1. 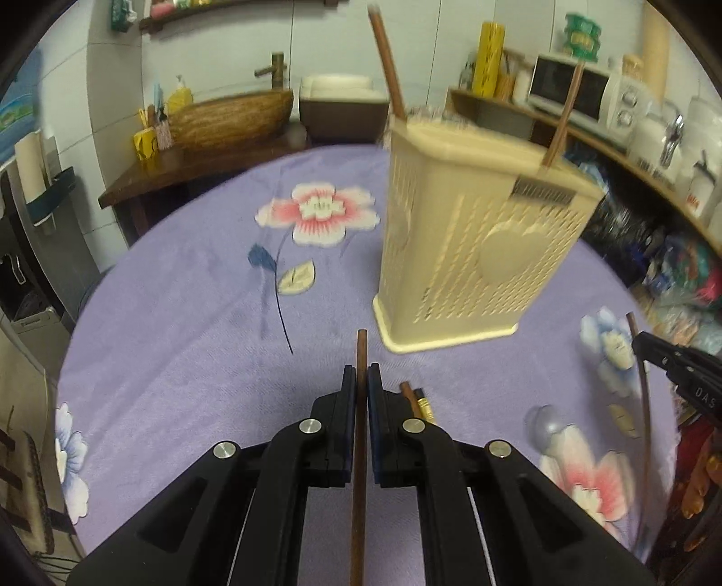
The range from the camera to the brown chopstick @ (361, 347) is 0.14 metres.
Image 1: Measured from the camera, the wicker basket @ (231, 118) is 0.50 metres away.
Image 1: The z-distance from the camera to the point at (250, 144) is 0.60 metres.
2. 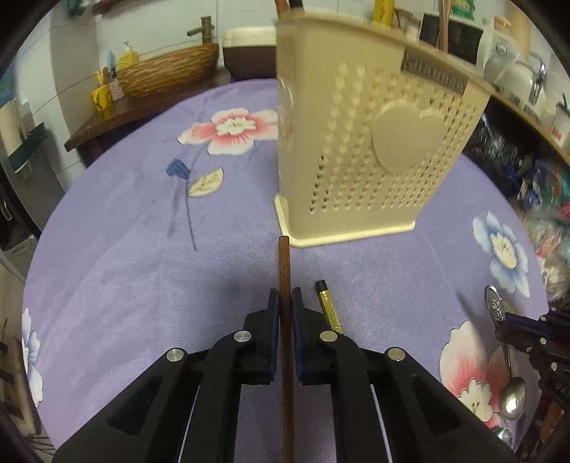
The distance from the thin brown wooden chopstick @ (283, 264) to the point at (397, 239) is 0.11 metres.
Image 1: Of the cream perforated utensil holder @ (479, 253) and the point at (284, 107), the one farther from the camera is the point at (284, 107).
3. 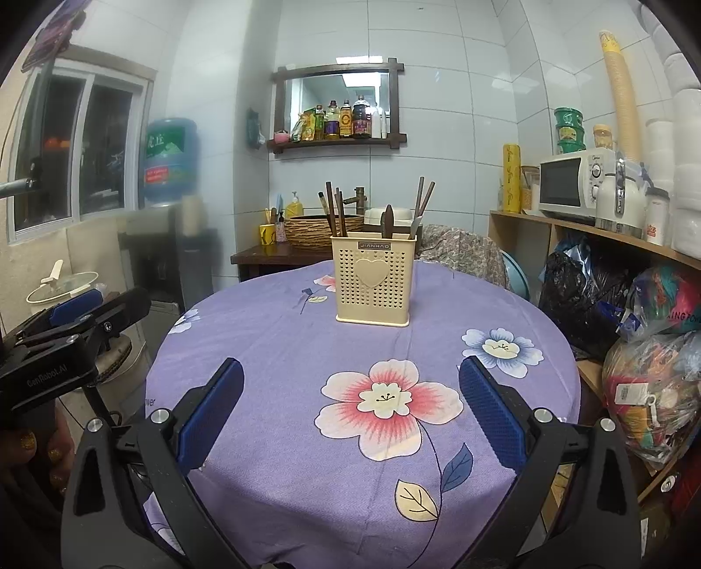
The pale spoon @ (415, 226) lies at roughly 0.45 metres from the camera.
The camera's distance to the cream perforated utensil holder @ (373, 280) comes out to 0.45 metres.
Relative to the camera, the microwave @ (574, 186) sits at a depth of 0.68 metres.
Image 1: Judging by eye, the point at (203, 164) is 0.53 metres from the camera.
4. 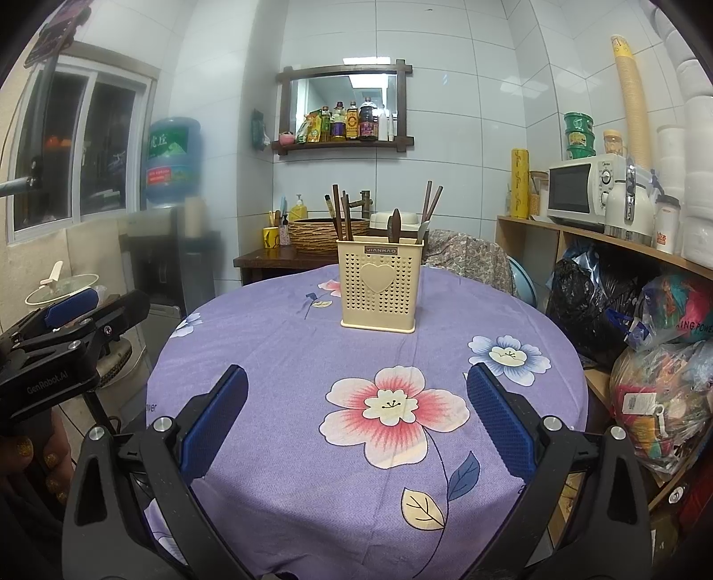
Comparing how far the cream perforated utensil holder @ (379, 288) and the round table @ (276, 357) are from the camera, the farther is the cream perforated utensil holder.
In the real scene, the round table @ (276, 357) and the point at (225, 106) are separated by 1.22 metres, point to point.
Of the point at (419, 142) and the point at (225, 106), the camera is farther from the point at (419, 142).
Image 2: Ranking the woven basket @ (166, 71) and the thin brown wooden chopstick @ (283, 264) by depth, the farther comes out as the woven basket.
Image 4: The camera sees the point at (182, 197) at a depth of 0.97 metres.
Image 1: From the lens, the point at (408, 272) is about 0.16 metres away.
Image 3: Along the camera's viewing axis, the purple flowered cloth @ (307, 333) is 0.44 metres out.
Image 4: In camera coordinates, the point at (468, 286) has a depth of 0.70 metres.
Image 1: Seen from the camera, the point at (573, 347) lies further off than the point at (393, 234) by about 0.06 metres.
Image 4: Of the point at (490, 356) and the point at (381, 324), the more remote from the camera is the point at (381, 324).
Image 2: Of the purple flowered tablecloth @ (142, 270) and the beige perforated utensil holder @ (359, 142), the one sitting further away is the purple flowered tablecloth.
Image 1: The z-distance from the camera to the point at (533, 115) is 0.61 metres.
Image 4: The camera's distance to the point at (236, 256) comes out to 1.18 metres.
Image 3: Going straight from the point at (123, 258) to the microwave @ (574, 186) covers 1.90 metres.
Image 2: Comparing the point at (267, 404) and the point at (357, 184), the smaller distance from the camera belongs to the point at (267, 404).
